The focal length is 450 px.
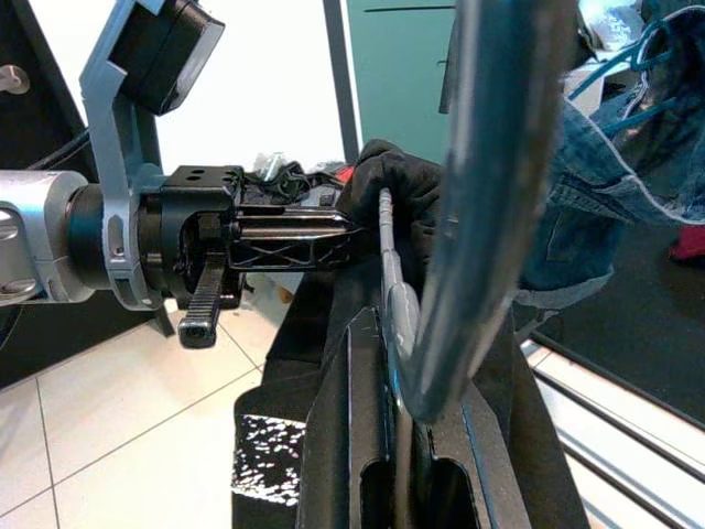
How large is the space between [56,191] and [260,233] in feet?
0.255

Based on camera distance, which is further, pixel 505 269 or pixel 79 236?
pixel 79 236

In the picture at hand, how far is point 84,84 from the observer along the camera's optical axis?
0.143 meters

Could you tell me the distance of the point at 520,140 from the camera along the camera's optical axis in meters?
0.061

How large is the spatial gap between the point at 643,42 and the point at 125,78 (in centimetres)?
48.8

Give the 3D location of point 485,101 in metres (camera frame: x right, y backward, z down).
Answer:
(0.019, -0.062, -0.022)

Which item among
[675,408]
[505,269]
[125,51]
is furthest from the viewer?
[675,408]

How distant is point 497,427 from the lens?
71 millimetres

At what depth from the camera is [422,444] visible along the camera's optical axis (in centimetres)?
6.7

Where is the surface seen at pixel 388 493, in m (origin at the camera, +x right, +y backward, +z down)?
(0.006, -0.067, 0.035)

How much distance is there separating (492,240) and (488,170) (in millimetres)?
10

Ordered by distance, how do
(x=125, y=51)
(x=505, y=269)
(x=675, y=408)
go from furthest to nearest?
(x=675, y=408) → (x=125, y=51) → (x=505, y=269)

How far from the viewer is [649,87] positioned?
0.450 meters

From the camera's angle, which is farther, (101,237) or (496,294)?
(101,237)

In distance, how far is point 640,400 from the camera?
0.895 metres

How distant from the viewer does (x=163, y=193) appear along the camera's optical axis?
169 millimetres

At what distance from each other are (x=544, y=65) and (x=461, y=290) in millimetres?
33

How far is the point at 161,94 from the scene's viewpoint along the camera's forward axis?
15.3cm

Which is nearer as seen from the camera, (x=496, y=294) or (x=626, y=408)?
(x=496, y=294)

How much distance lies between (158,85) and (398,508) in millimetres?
148

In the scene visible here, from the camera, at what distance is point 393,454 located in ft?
0.225

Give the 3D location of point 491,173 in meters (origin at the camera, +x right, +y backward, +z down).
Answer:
(0.020, -0.063, -0.012)

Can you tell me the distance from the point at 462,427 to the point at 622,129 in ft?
1.611
